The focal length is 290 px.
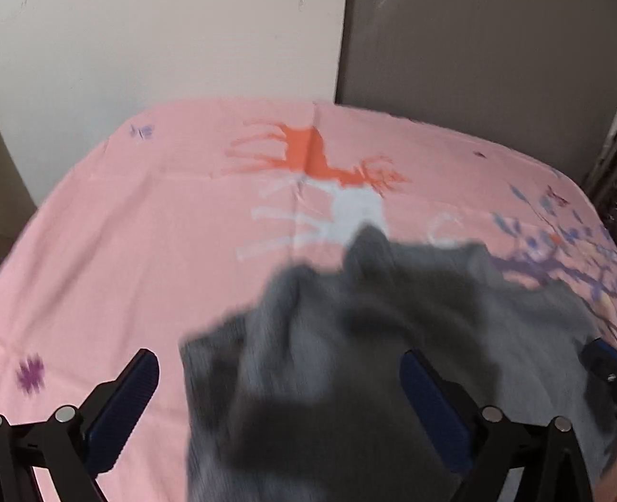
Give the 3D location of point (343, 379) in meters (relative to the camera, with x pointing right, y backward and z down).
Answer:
(0.020, -0.146, 0.068)

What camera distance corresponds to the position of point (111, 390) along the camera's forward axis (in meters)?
0.068

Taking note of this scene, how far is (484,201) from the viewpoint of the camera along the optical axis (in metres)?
0.348

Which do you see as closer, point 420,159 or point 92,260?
point 92,260

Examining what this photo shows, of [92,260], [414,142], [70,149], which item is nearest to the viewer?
[92,260]

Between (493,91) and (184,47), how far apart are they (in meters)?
0.630

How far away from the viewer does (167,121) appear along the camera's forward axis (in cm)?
43.4

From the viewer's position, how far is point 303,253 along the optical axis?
0.829 ft

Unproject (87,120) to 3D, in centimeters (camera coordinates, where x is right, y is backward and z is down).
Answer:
(-52.4, -51.4, -33.5)

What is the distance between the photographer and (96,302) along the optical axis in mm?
194

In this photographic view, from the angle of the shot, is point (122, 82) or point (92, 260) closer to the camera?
point (92, 260)

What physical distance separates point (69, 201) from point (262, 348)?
0.322m

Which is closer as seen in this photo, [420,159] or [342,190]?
[342,190]

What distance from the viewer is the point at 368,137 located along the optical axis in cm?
42.5

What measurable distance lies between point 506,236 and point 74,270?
18.75 inches

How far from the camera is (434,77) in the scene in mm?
480

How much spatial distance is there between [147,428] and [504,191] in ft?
1.699

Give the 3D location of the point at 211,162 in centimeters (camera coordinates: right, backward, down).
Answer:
(-11.8, -34.2, -11.2)

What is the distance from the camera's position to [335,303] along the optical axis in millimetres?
172

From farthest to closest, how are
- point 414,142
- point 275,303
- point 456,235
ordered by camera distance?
point 414,142, point 456,235, point 275,303

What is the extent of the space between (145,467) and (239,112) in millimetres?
502

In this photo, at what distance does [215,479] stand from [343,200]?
10.79 inches

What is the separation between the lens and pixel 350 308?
0.171 metres
